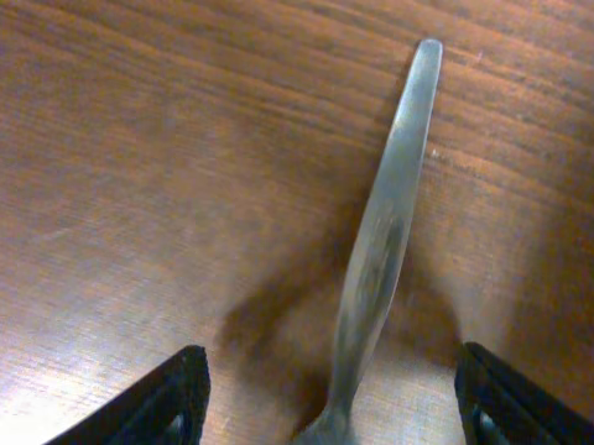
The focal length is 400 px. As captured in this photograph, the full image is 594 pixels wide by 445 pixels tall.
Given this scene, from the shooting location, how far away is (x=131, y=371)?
0.108 m

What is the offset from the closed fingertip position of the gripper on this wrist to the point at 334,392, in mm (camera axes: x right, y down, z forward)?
(1, 9, 7)

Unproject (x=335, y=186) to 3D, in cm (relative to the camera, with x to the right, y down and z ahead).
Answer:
(1.0, -0.9, 9.9)

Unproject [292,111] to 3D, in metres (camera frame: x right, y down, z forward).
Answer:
(-0.001, -0.027, 0.100)

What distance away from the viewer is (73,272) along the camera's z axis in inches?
4.29

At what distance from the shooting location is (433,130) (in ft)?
0.315

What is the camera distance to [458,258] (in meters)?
0.096

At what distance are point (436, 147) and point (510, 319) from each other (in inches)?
1.84

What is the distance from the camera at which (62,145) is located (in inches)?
4.25

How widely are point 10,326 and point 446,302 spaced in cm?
11.3

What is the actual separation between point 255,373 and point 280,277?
26 millimetres

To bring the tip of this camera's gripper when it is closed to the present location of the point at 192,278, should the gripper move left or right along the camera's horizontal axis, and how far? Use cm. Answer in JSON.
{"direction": "left", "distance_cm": 3.5}

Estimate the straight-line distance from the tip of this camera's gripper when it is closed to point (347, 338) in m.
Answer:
0.009

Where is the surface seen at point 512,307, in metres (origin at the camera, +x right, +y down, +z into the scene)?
(0.054, 0.021, 0.095)

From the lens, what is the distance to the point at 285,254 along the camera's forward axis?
102 mm

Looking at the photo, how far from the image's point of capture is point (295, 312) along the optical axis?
0.102 m

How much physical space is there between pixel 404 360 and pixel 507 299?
30 mm

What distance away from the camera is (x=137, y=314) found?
10.7cm

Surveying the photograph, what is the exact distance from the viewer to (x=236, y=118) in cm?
10.2
